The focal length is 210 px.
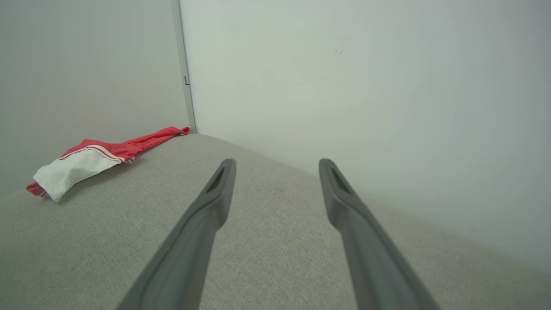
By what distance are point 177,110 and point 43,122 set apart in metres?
0.45

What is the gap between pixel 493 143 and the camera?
404 mm

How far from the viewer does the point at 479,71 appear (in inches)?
15.21

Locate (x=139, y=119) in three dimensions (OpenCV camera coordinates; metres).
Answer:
(-0.538, -0.128, 0.829)

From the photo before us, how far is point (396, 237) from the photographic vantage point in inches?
12.49

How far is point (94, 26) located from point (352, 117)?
0.83m

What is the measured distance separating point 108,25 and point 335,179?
2.954 ft

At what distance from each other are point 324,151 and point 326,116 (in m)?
0.11

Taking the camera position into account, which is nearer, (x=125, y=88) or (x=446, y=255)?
(x=446, y=255)

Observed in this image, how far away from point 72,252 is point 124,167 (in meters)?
0.22

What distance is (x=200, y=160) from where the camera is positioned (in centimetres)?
49.1

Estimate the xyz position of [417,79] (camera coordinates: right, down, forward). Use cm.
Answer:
(31.3, -16.0, 45.2)

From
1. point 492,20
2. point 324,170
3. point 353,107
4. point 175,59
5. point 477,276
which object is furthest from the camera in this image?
point 175,59

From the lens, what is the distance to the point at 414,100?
466 millimetres

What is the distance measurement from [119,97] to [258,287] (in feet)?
2.71

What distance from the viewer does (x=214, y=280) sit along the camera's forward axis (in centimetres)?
23.8

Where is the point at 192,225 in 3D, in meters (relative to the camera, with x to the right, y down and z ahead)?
(-0.028, 0.025, 0.072)

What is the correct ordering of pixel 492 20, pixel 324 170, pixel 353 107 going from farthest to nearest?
pixel 353 107 > pixel 492 20 > pixel 324 170

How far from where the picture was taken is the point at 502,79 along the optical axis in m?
0.37

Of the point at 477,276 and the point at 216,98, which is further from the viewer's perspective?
the point at 216,98

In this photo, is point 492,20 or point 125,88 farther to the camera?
point 125,88

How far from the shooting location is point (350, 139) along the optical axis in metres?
0.58

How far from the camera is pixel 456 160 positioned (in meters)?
0.45
